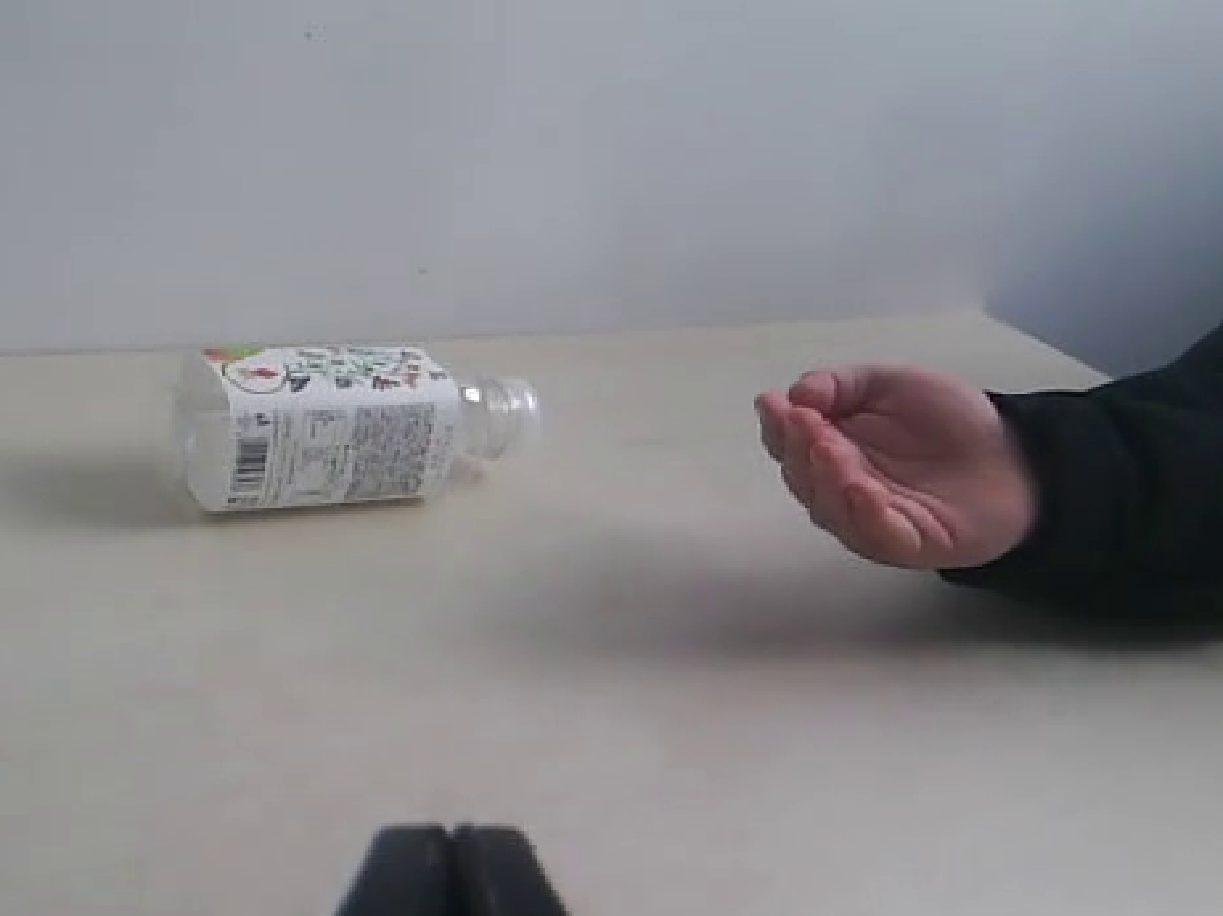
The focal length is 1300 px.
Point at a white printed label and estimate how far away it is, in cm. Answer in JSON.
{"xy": [342, 422], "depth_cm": 55.7}
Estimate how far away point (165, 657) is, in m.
0.47
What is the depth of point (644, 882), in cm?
42.2
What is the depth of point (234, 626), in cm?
49.7
